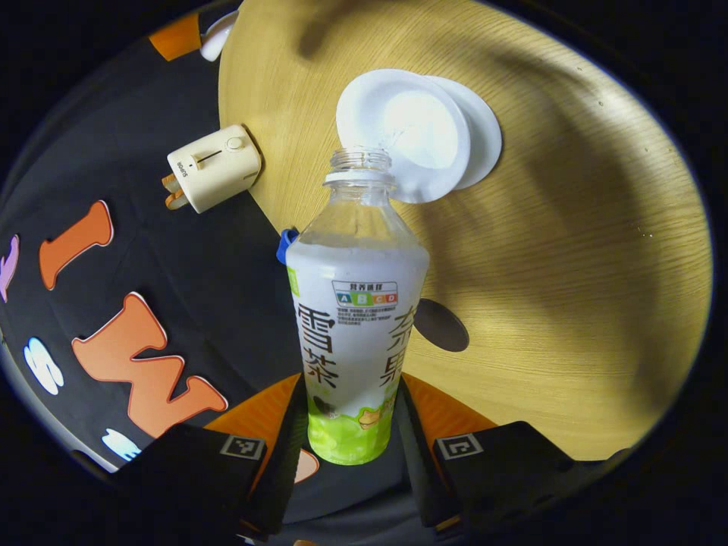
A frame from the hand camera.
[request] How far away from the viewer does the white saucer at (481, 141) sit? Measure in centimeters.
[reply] 9.9 cm.
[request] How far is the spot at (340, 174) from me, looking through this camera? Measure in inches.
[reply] 3.4 in.
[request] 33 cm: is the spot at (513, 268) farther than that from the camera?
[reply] No.
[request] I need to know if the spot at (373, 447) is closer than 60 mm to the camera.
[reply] No.
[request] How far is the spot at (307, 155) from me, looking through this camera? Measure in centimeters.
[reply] 24.7 cm.
